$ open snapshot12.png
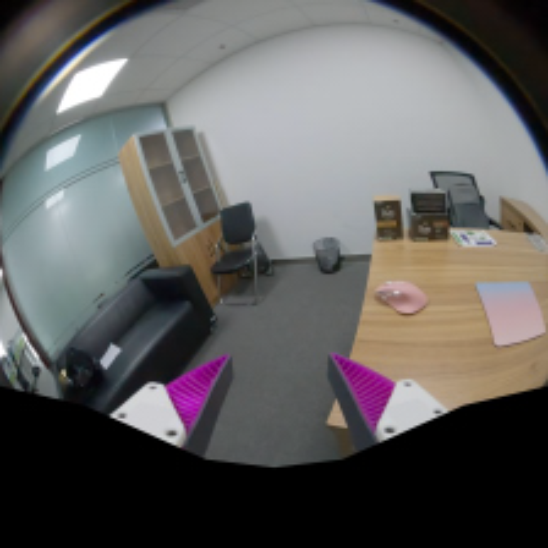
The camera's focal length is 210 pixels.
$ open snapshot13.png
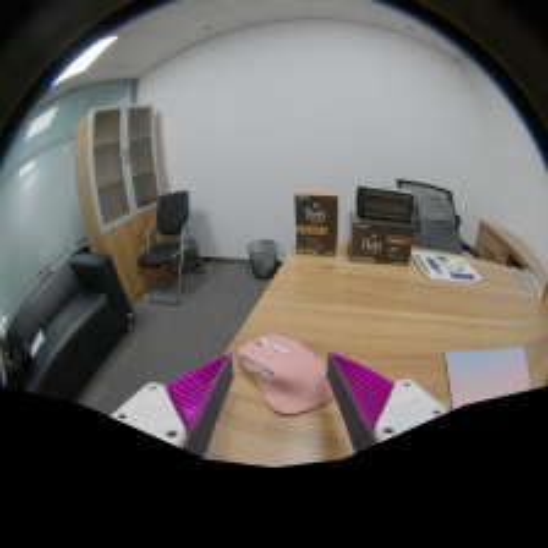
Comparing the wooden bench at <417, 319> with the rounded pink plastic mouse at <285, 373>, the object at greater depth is the wooden bench.
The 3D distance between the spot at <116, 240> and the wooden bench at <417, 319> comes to 1.92 meters.
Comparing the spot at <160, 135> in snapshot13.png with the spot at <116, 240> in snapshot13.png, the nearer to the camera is the spot at <116, 240> in snapshot13.png.
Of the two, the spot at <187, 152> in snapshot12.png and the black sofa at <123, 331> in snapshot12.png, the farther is the spot at <187, 152> in snapshot12.png.
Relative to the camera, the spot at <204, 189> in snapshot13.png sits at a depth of 1.85 meters.
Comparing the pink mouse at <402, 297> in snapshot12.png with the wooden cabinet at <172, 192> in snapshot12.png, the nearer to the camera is the pink mouse.
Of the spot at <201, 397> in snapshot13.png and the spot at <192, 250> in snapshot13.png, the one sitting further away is the spot at <192, 250> in snapshot13.png.
